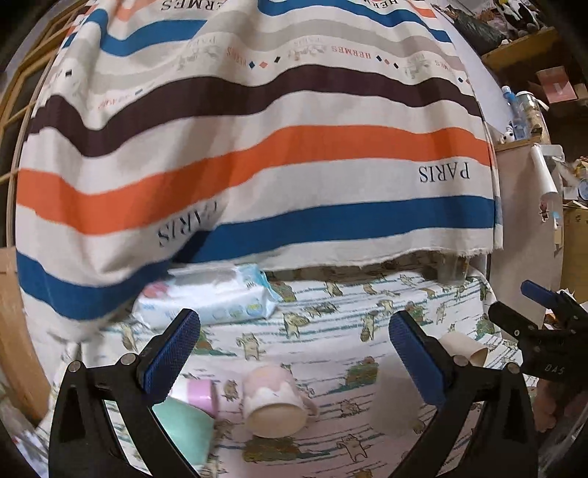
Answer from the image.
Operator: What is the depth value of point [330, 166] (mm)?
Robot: ~359 millimetres
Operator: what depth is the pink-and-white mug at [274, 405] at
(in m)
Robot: ~0.226 metres
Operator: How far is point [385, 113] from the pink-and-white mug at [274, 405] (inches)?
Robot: ~19.8 inches
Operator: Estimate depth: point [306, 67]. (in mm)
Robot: ~310 millimetres
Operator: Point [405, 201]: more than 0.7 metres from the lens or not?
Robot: No
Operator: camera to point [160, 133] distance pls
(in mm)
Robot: ~220 millimetres
